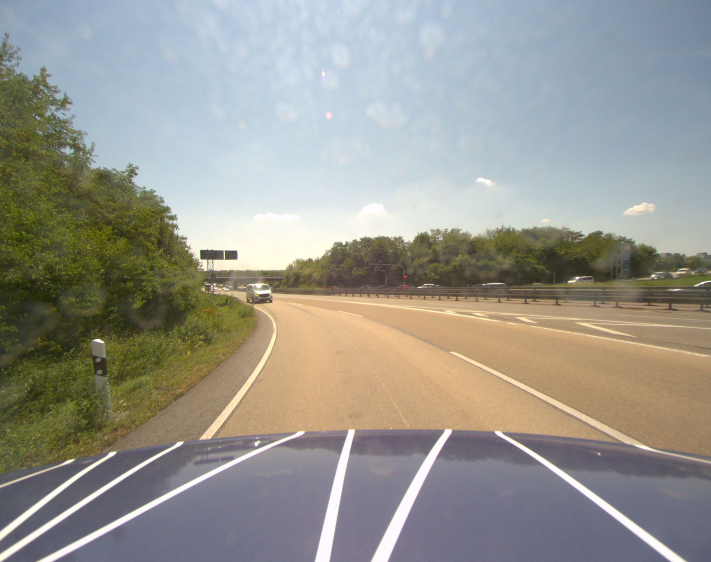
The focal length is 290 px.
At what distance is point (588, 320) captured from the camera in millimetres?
11021

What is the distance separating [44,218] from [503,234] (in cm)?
8543

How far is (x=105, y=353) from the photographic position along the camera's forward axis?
20.9 ft

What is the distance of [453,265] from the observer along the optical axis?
238ft

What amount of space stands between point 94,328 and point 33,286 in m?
2.48

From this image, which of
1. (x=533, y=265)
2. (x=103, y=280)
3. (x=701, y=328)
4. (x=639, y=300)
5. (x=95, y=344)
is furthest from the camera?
(x=533, y=265)

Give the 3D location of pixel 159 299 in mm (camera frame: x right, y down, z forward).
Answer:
(-7050, 691, 10205)

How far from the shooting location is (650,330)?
8.40 metres

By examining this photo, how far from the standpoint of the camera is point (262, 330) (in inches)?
470

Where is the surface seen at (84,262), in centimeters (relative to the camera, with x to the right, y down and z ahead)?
(-719, -48, 752)

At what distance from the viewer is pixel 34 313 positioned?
5.83 m

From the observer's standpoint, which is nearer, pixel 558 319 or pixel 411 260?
pixel 558 319

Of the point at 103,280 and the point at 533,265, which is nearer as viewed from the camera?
the point at 103,280

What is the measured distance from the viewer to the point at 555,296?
61.4 feet

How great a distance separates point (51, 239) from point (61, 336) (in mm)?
2101

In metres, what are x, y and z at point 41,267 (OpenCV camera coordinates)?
(-5.97, -0.24, 5.38)

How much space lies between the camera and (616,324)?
32.4 ft

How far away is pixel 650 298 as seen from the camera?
590 inches

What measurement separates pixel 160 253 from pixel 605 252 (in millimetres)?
95160

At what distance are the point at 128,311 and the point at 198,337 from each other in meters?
2.26

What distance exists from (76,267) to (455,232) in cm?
8186

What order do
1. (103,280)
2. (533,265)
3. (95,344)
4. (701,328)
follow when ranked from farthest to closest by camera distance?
(533,265) > (701,328) > (103,280) > (95,344)
